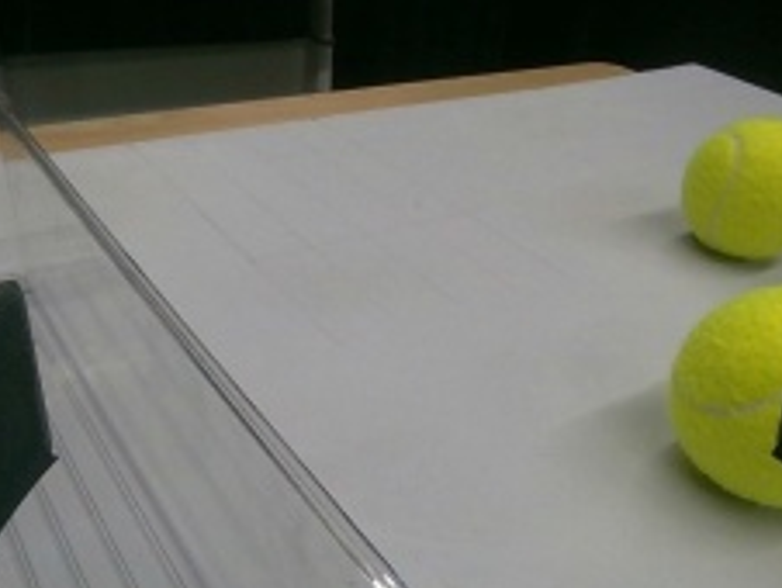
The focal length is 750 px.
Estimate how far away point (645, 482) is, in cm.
23.5
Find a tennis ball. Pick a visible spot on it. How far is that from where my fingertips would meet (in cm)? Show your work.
Where the fingertips would meet: pixel (414, 324), depth: about 10.8 cm
Tennis ball: pixel (738, 347), depth: about 21.3 cm
Forward = object depth - fingertip depth = 21.3 - 10.8 = 10.5 cm
Right of the fingertips: about 9.7 cm
Down from the fingertips: about 0.2 cm
Distance = sqrt(forward^2 + right^2 + down^2) = sqrt(10.5^2 + 9.7^2 + 0.2^2) = 14.3 cm
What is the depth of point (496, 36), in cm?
150.6
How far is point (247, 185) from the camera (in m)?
0.392
